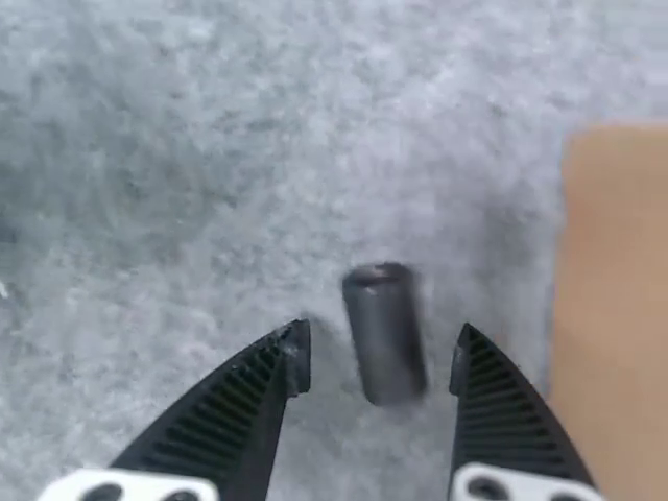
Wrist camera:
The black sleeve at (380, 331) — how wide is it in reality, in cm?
1.9 cm
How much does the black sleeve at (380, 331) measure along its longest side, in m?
0.038 m
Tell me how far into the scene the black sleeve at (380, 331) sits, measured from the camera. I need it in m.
0.122 m
